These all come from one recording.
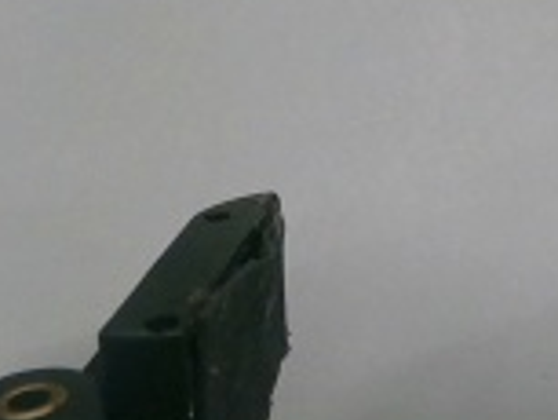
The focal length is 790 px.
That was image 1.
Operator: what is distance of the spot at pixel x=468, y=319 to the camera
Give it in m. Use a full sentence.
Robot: By my estimate, the spot at pixel x=468, y=319 is 0.131 m from the camera.
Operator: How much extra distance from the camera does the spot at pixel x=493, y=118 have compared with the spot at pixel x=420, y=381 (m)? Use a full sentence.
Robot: The depth of the spot at pixel x=493, y=118 exceeds that of the spot at pixel x=420, y=381 by 0.039 m.
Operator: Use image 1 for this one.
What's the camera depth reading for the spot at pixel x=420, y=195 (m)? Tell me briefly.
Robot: The depth of the spot at pixel x=420, y=195 is 0.149 m.
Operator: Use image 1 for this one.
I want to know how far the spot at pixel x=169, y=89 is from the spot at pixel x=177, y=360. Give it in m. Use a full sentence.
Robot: The estimated distance from the spot at pixel x=177, y=360 to the spot at pixel x=169, y=89 is 0.107 m.
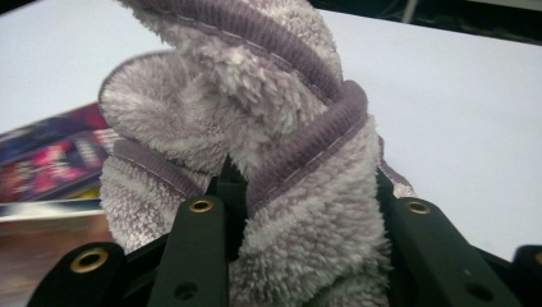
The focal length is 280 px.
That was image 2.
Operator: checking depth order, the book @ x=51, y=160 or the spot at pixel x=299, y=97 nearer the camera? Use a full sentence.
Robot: Looking at the book @ x=51, y=160 and the spot at pixel x=299, y=97, the camera sits closer to the spot at pixel x=299, y=97.
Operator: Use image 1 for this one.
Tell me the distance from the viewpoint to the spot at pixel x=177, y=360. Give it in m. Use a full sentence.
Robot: Along the camera's viewing axis, the spot at pixel x=177, y=360 is 0.070 m out.
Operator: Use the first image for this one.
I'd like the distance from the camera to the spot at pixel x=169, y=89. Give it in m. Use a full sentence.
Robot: The distance between the lens and the spot at pixel x=169, y=89 is 0.169 m.
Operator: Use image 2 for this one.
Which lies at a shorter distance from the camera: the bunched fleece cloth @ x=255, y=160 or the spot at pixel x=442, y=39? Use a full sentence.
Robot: Measured from the camera, the closer of the bunched fleece cloth @ x=255, y=160 and the spot at pixel x=442, y=39 is the bunched fleece cloth @ x=255, y=160.
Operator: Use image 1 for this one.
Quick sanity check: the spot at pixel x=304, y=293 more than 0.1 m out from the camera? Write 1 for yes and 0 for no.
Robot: 1
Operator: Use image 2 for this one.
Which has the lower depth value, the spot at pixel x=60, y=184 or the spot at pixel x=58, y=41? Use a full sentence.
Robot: Between the spot at pixel x=60, y=184 and the spot at pixel x=58, y=41, the one more in the foreground is the spot at pixel x=60, y=184.
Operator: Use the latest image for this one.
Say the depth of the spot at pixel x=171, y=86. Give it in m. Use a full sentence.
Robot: Measured from the camera, the spot at pixel x=171, y=86 is 0.125 m away.
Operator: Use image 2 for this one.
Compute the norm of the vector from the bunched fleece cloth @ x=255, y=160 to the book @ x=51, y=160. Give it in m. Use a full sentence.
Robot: The bunched fleece cloth @ x=255, y=160 and the book @ x=51, y=160 are 0.174 m apart.
